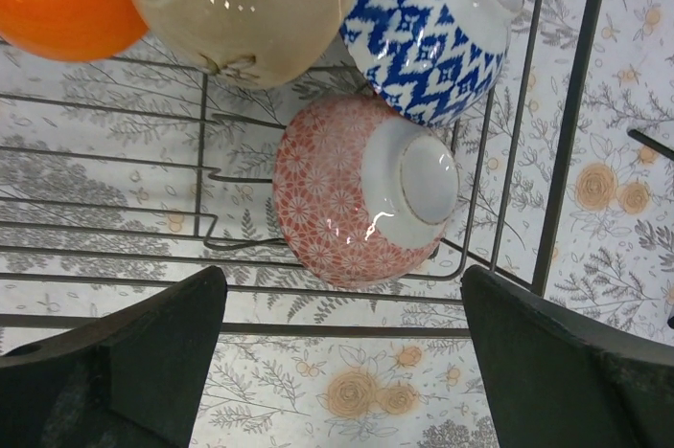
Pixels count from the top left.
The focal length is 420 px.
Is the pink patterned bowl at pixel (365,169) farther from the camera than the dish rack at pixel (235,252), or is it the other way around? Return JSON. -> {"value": "dish rack"}
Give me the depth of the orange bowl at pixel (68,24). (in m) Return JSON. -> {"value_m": 0.208}
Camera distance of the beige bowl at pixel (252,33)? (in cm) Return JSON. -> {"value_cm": 17.6}
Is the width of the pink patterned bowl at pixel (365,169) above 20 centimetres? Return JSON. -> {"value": false}
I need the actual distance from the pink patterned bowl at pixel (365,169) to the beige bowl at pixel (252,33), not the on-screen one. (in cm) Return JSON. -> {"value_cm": 7.7}
